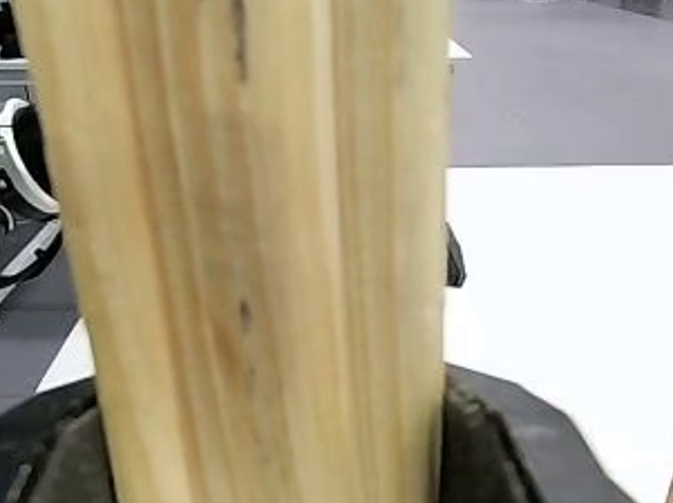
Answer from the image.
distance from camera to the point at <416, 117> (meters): 0.077
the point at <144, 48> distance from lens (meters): 0.066
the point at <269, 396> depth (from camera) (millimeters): 75
